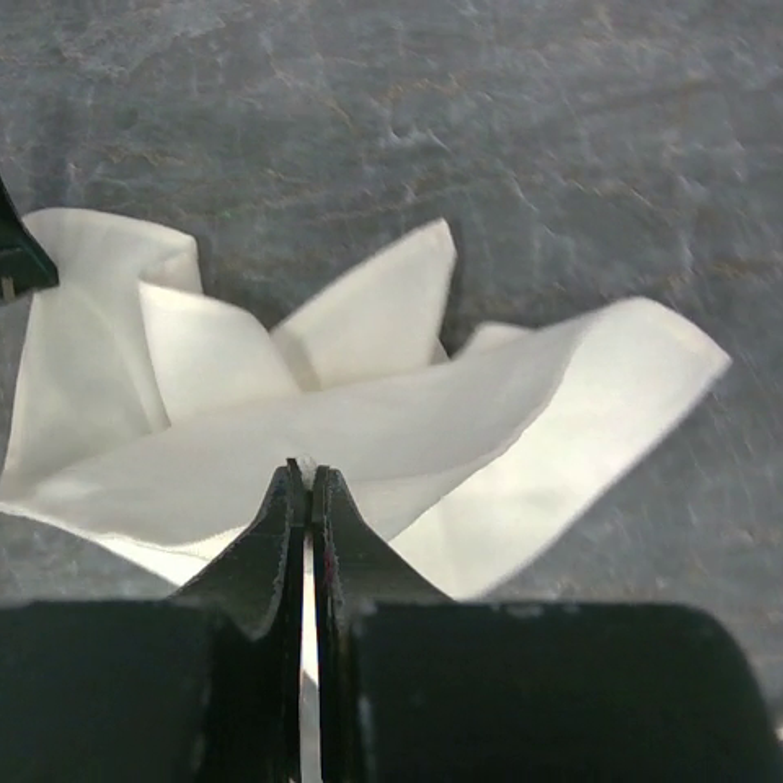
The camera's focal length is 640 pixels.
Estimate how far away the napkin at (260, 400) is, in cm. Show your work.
Actual size ≈ 35.6 cm
Edge pixels: (17, 389), (679, 420)
Size in the image = sqrt((679 - 17)^2 + (420 - 389)^2) = 663 px
Depth = focal length * actual size / size in the image = 640 * 35.6 / 663 = 34.4 cm
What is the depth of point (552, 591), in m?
0.325
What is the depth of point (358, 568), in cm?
8.7
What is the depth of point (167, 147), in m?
0.351
